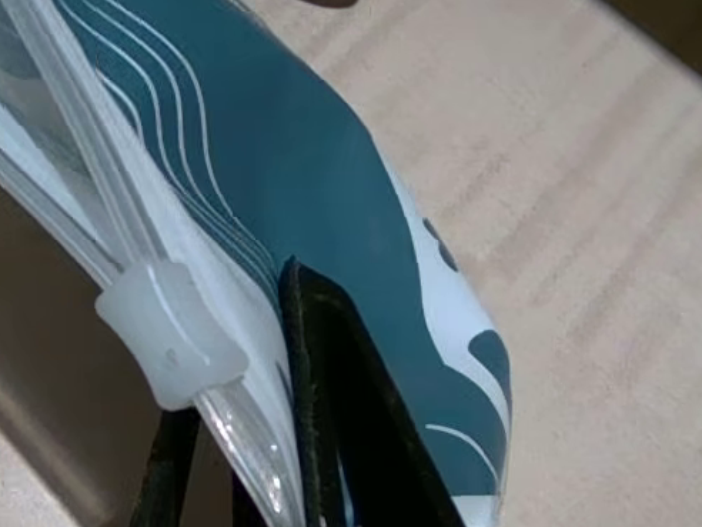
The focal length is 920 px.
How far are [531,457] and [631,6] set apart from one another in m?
0.121

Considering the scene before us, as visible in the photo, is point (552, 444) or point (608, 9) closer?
point (552, 444)

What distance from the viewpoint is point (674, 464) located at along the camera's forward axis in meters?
0.183

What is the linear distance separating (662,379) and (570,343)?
19 mm

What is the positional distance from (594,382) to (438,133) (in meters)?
0.061

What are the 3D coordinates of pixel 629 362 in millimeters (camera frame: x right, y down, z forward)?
(53, 20, 191)

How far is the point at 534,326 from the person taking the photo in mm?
189

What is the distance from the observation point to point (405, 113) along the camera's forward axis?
20.6 centimetres

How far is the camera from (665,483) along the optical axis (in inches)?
7.10

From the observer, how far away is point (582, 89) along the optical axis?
22.2 cm

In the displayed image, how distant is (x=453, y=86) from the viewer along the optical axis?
0.213m

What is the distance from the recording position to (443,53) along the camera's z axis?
0.710ft

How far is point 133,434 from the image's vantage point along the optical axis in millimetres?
157

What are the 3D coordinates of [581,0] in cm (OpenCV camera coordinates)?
(5.3, -6.2, 23.5)

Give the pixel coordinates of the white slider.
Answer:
(173, 336)
